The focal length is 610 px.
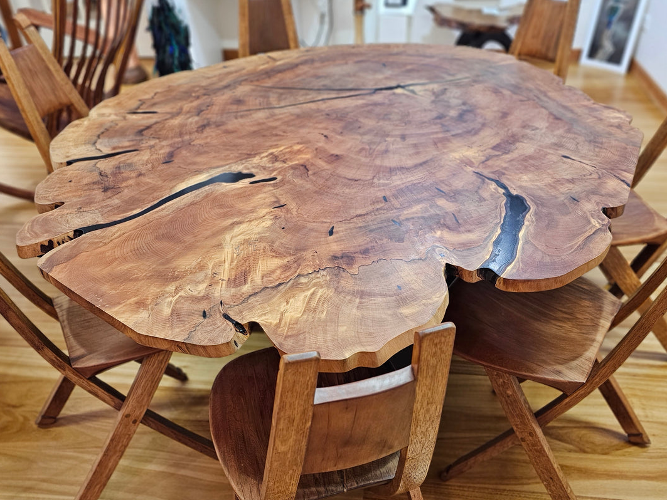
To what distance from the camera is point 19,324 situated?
3.99 ft

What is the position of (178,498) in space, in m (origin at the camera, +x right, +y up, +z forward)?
(-0.39, -0.63, 1.52)

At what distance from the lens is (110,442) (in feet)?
4.46

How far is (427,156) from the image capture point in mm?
1413

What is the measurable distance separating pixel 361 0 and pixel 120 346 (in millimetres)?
2931

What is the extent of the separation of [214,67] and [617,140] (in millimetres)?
1278

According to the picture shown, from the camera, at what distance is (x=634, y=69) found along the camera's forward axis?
3990 mm

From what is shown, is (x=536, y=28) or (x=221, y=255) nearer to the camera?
(x=221, y=255)

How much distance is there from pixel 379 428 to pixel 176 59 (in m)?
2.45

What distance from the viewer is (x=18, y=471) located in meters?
1.60

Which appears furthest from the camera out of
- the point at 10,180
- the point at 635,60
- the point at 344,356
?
the point at 635,60

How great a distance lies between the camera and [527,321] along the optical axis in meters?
1.38

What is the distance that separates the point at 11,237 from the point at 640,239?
2.38 meters

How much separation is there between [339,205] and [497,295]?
1.64 ft

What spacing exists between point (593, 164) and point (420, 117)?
46 centimetres

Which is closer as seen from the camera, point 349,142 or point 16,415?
point 349,142

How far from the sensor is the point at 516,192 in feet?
4.11

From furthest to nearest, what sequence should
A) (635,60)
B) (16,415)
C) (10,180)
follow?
(635,60) → (10,180) → (16,415)

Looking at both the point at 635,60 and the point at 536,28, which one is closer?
the point at 536,28

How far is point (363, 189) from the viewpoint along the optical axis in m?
1.28

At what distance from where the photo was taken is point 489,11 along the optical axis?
3.58 meters

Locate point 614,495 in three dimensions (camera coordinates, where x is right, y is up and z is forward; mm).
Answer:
(682, -597, 1476)

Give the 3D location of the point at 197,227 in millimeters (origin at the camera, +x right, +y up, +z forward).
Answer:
(-261, 44, 1164)
